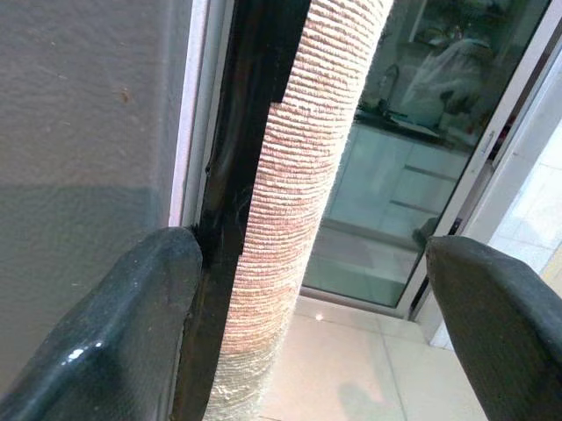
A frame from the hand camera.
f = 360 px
Work out how far the cloth @ (299,175) is from the camera's viewpoint. Roughly is fine. 4 inches
Need depth of the point at (59,60) from the camera. Roughly is fine. 3 inches
Find the distance between the point at (190,139) and the camera. Roughly is fine. 3 inches
